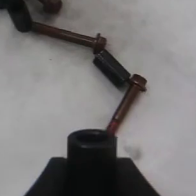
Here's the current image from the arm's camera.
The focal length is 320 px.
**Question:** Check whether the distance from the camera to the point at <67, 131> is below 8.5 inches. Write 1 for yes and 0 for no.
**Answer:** 0

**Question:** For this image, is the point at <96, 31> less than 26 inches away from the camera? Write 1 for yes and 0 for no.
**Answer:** 1

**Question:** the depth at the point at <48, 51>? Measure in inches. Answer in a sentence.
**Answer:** The distance from the camera to the point at <48, 51> is 11.9 inches.

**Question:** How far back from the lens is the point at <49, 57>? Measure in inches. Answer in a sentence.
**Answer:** The point at <49, 57> appears at a camera distance of 11.8 inches.

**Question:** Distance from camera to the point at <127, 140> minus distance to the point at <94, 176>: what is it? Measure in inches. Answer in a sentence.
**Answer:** Relative to the point at <94, 176>, the point at <127, 140> is further back by 7.3 inches.

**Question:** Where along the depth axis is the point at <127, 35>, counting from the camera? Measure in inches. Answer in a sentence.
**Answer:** The range from the camera to the point at <127, 35> is 12.2 inches.

